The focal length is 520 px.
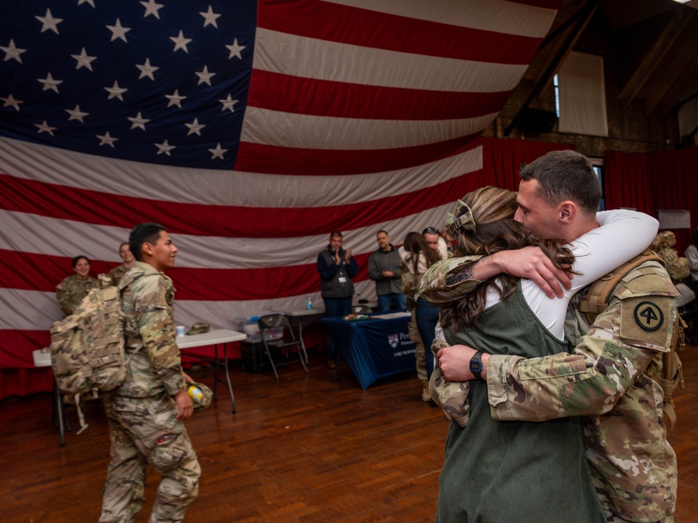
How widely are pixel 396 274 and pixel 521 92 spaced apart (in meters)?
5.20

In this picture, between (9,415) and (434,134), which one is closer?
(9,415)

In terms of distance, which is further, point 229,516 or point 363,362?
point 363,362

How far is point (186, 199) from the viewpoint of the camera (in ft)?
19.4

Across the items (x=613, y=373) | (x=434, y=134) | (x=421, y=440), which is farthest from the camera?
(x=434, y=134)

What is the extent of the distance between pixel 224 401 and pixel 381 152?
3484mm

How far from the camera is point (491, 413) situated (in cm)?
96

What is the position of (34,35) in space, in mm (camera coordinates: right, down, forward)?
(-2449, -1759, 4116)

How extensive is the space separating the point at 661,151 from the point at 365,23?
8.95 metres

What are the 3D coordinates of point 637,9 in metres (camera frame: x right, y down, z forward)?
(5.59, -4.89, 9.96)

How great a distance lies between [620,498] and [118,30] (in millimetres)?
4728

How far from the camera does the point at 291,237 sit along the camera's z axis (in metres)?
6.69

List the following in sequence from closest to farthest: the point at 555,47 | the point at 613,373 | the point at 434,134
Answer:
the point at 613,373
the point at 434,134
the point at 555,47

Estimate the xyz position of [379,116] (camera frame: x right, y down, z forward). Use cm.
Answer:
(35, -167, 597)

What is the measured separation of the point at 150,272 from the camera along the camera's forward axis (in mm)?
2171

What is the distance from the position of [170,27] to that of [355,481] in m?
3.94

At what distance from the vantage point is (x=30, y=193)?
507cm

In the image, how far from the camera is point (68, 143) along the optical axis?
5.15 metres

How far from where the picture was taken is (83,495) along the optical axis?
3.02m

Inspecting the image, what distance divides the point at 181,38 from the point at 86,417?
3.46 metres

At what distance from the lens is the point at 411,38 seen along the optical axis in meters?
5.46

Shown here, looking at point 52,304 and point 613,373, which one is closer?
point 613,373

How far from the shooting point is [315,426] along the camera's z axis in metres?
4.02
